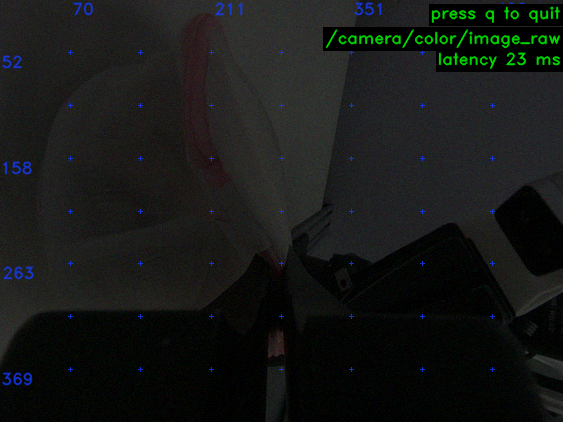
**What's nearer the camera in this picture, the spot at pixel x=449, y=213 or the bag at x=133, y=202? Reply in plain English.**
The nearer one is the bag at x=133, y=202.

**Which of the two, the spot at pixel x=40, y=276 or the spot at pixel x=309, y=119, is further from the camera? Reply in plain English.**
Looks like the spot at pixel x=309, y=119.

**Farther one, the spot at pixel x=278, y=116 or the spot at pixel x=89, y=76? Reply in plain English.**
Looks like the spot at pixel x=278, y=116.

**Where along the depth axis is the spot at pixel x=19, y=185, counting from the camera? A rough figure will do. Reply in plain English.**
It's 6 inches away.

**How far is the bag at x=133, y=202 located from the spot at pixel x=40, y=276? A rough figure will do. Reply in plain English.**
About 2 inches, straight-line.

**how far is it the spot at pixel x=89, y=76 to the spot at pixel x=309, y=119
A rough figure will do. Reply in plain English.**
Somewhere around 14 inches.

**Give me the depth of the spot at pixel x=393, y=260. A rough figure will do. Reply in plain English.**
Roughly 9 inches from the viewpoint.

